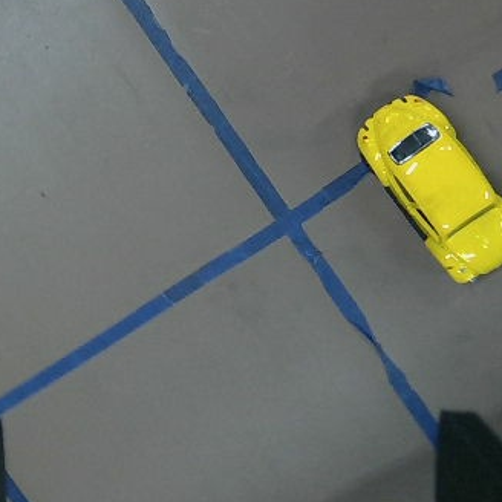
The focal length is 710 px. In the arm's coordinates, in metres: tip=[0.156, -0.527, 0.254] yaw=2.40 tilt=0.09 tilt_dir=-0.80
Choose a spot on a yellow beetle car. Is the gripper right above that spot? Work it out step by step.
Yellow beetle car: at (469, 227)
Going straight down, the gripper lands at: (226, 235)
Offset right in the image: about 0.126 m
Offset up in the image: about 0.010 m
Image right, in the arm's axes = (cos(yaw), sin(yaw)) = (cos(2.40), sin(2.40)) = (-0.737, 0.675)
Image up, in the arm's axes = (-sin(yaw), cos(yaw)) = (-0.675, -0.737)
Move = offset right * image right + offset up * image up = 0.126 * (-0.737, 0.675) + 0.010 * (-0.675, -0.737) = (-0.100, 0.078) m
Target = tip + move = (0.156, -0.527) + (-0.100, 0.078) = (0.056, -0.449) m
Length of the move = sqrt((-0.100)^2 + 0.078^2) = 0.127 m
Lined up (within 0.02 m)? 0.127 >= 0.02, so no
